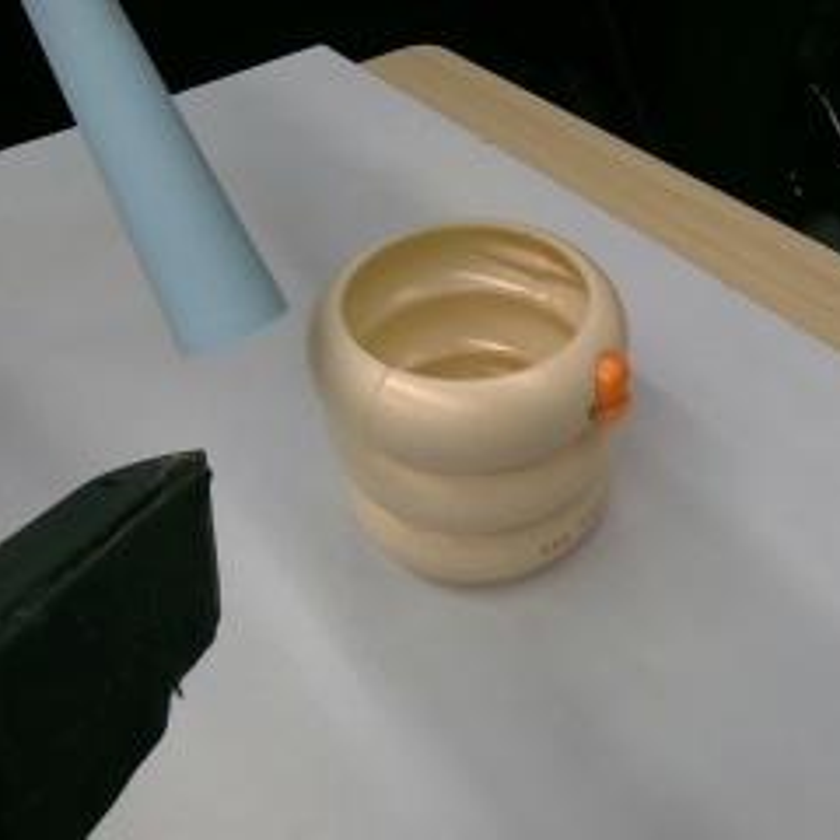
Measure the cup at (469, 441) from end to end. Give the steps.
Actual size ≈ 12.7 cm
Opposite edges: (469, 222), (469, 582)
Size in pixels = 582 - 222 = 360 px
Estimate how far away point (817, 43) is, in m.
1.314
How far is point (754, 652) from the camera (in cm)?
26.3
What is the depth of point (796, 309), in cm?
41.5
